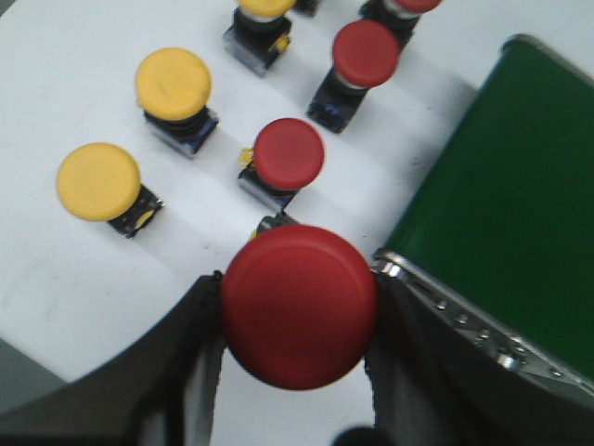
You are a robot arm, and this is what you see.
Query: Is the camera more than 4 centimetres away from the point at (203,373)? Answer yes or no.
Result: Yes
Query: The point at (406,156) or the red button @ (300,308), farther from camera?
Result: point at (406,156)
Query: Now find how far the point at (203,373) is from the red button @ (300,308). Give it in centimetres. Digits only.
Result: 2.7
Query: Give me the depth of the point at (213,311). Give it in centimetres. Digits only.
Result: 11.1
